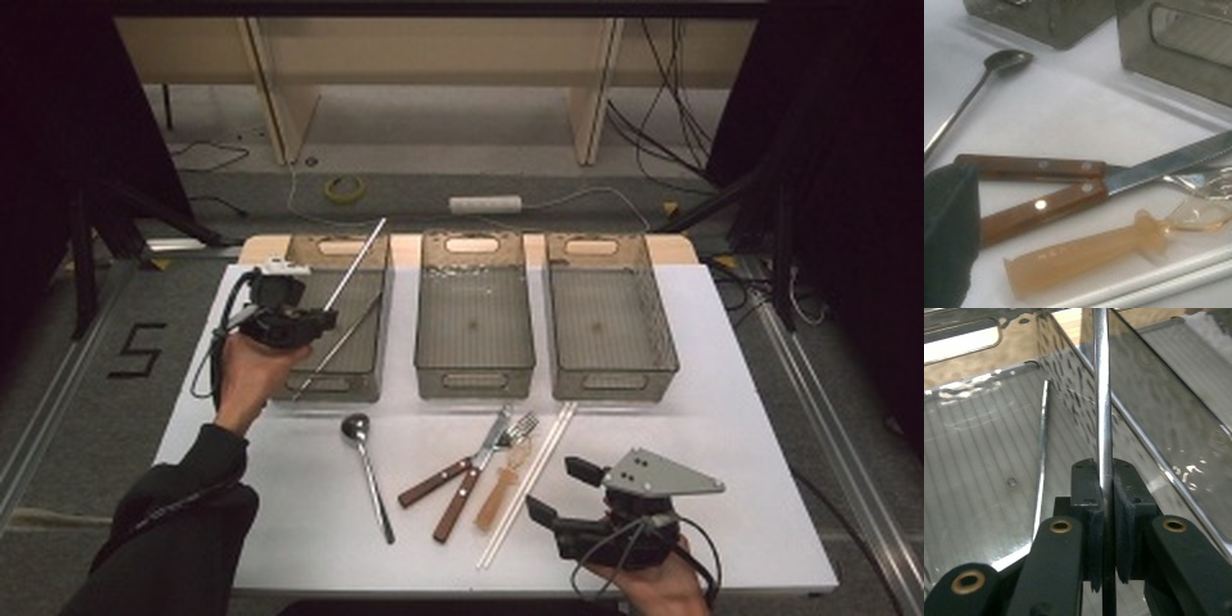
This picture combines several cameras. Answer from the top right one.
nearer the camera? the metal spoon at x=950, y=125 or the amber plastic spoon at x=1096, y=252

the amber plastic spoon

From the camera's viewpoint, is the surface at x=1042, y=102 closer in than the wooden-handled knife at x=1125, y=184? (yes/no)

no

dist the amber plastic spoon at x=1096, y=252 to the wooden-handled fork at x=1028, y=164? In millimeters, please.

78 mm

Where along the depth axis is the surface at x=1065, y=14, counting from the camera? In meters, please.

0.347 m

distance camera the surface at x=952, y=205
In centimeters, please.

8.1 cm

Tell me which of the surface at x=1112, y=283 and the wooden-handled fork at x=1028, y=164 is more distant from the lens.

the wooden-handled fork at x=1028, y=164

